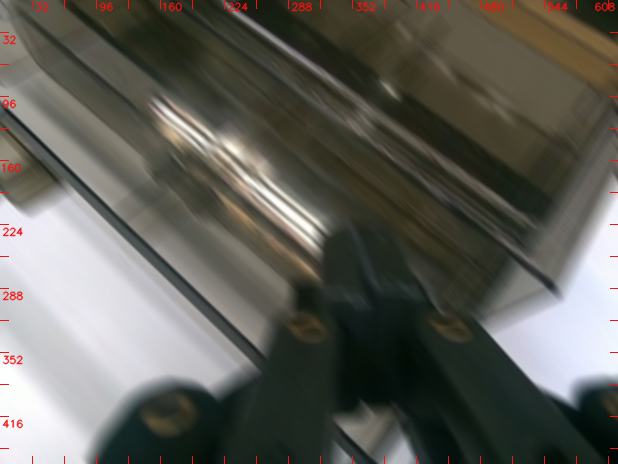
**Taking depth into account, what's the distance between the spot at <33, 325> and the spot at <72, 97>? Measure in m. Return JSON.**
{"value_m": 0.119}

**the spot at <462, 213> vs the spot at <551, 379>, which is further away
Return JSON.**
{"value": "spot at <551, 379>"}

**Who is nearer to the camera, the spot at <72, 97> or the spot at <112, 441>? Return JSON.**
{"value": "spot at <112, 441>"}

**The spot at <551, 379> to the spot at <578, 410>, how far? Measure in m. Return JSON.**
{"value_m": 0.152}

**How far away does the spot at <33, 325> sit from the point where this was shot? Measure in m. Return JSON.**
{"value_m": 0.166}

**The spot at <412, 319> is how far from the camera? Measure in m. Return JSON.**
{"value_m": 0.075}

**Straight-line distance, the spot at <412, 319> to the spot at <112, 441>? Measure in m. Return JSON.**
{"value_m": 0.049}

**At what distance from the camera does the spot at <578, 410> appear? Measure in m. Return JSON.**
{"value_m": 0.056}

